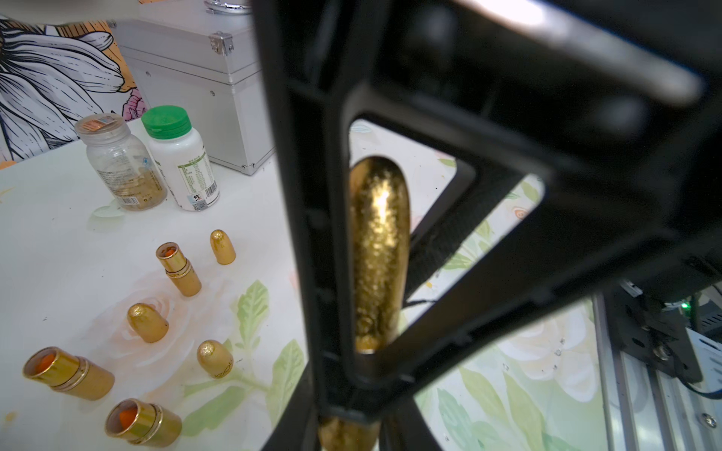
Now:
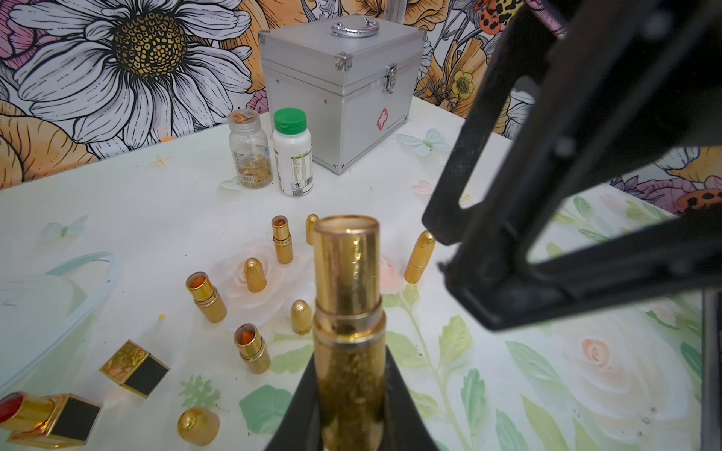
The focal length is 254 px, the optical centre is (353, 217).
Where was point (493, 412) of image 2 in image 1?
[436, 393]
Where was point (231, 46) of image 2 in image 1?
[78, 33]
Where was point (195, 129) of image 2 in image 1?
[51, 145]
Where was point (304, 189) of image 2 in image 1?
[207, 201]
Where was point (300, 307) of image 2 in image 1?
[207, 350]
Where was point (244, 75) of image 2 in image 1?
[109, 70]
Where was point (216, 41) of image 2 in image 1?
[51, 26]
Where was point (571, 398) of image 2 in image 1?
[500, 354]
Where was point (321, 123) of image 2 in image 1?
[213, 119]
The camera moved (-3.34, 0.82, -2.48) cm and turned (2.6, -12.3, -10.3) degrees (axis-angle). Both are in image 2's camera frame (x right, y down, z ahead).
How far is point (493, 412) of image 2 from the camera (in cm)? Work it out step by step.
Same point in image 1: (436, 393)
Lens distortion: small, but non-square pixels can throw off triangulation
Estimated depth ~ 21.9 cm
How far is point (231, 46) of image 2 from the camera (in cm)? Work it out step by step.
Same point in image 1: (78, 33)
Lens distortion: small, but non-square pixels can throw off triangulation
Estimated depth ~ 47.7 cm
